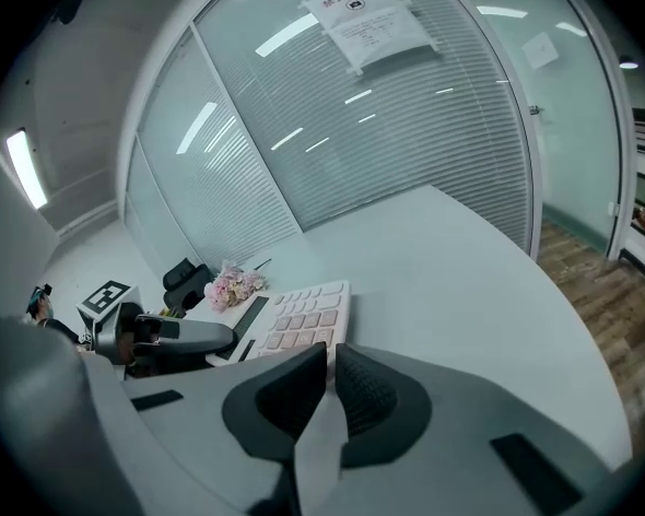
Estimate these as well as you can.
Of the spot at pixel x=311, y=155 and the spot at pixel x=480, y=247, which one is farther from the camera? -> The spot at pixel x=311, y=155
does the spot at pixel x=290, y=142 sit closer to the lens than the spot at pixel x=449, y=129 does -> Nope
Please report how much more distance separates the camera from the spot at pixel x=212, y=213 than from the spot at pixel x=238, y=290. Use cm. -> 63.6 cm
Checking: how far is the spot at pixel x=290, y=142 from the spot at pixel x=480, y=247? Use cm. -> 80.1 cm
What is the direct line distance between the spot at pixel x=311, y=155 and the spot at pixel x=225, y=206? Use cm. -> 64.5 cm
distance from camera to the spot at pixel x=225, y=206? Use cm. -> 95.9 cm
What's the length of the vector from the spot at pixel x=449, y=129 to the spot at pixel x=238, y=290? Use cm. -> 90.5 cm
